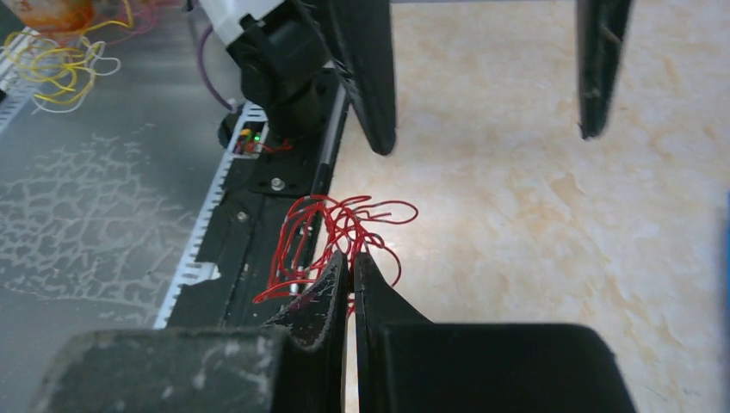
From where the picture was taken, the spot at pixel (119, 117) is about 495 millimeters away.
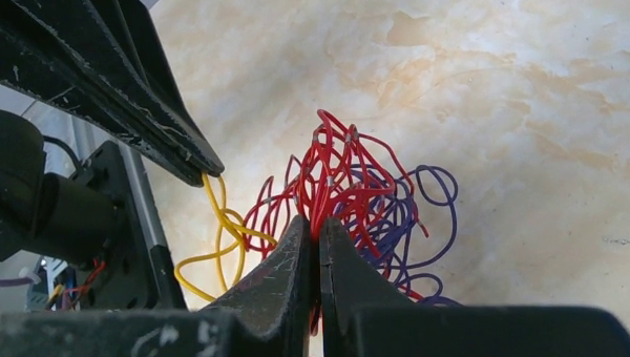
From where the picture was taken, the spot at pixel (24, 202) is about 313 millimeters away.
